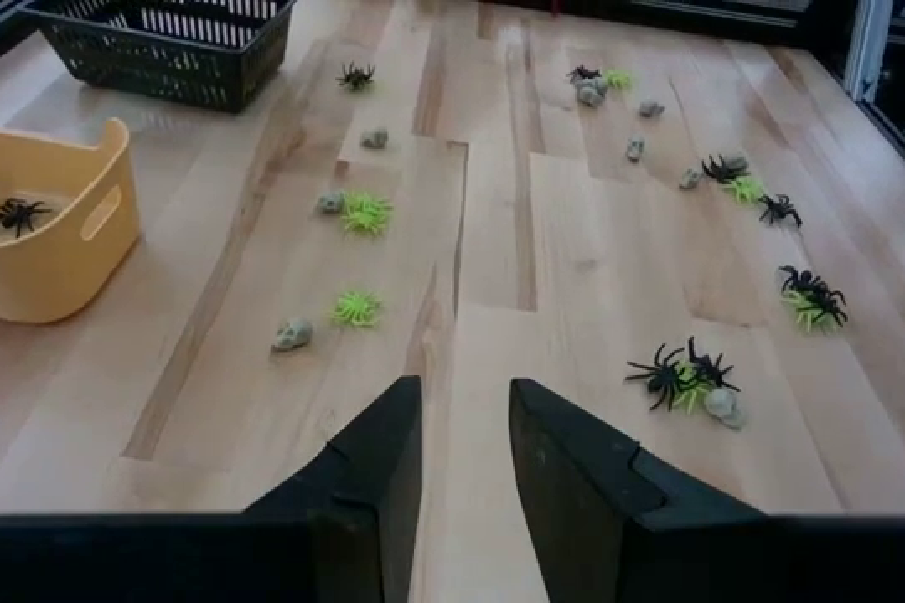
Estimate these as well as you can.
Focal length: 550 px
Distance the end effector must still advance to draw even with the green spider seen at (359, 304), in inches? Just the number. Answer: 6.6
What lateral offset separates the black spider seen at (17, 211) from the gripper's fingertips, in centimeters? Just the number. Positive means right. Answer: -22.8
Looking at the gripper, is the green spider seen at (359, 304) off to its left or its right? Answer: left
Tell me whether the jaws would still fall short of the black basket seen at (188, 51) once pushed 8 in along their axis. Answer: yes
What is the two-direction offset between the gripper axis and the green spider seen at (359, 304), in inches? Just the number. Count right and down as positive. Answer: (-1.6, 1.6)
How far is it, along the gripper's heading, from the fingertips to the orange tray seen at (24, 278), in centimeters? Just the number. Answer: 11.7
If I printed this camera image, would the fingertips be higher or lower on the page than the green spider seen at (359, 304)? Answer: lower
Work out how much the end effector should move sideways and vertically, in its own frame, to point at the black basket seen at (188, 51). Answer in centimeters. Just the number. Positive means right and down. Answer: (-15.9, -9.2)
